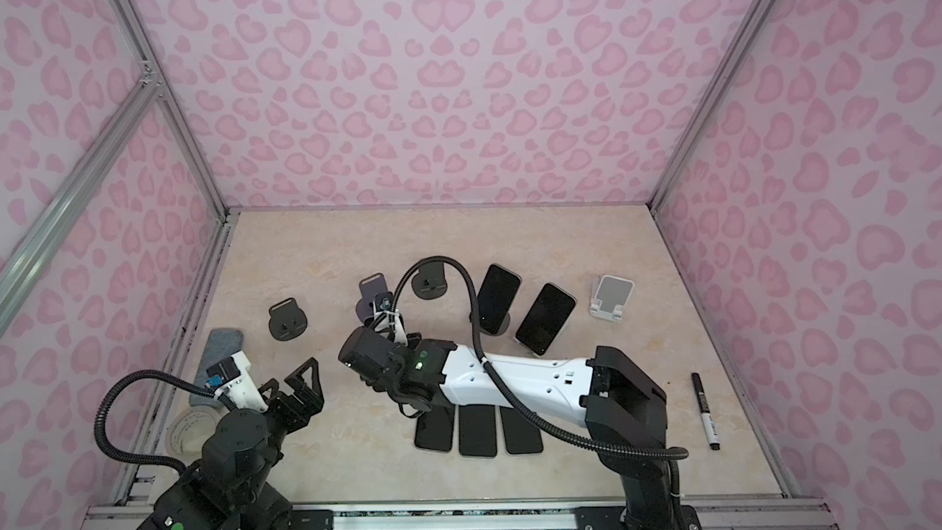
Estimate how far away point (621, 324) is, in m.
1.006
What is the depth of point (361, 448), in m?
0.839
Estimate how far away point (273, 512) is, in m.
0.648
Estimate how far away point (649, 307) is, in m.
1.034
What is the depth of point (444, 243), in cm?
116.1
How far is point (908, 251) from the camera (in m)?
0.650
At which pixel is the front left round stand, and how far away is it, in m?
(286, 322), 0.961 m
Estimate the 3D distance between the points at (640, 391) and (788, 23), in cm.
79.5
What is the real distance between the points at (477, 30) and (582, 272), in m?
0.598
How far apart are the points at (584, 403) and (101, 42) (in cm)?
96.2
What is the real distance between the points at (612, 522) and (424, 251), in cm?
66.7
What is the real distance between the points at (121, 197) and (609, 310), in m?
1.027
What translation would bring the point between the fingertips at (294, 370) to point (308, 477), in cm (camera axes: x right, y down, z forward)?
0.3, 21.2, 7.8
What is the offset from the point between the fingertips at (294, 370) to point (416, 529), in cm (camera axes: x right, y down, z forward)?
19.6, 27.4, 3.3
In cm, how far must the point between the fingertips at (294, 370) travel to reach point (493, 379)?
34.9
